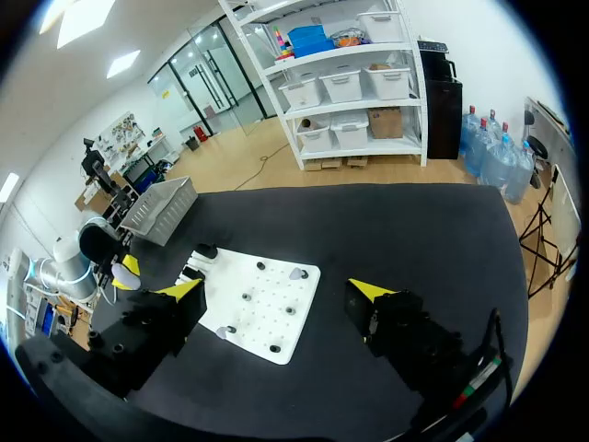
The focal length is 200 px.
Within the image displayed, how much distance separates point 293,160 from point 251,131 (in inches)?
63.08

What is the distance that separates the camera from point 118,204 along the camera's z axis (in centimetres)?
164.8

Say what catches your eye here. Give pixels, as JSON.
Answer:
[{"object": "grey box", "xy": [161, 206]}]

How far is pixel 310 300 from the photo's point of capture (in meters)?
0.258

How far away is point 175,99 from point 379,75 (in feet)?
14.225

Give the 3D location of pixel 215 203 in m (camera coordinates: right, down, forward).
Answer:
(-0.193, -0.032, 0.538)

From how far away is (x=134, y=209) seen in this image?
2.123 feet

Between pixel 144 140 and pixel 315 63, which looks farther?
pixel 144 140

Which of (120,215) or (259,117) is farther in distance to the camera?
(259,117)

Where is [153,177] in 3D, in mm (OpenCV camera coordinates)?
(-2534, -738, 3153)

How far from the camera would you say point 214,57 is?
99.39 inches

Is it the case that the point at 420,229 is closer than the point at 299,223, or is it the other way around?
the point at 420,229

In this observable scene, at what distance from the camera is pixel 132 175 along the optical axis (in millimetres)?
2949

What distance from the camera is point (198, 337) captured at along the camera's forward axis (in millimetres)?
273

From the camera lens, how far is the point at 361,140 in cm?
140.6

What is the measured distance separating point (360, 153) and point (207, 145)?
3297 mm

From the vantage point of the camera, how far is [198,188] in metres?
2.456

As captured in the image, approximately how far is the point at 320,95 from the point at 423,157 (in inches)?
38.55
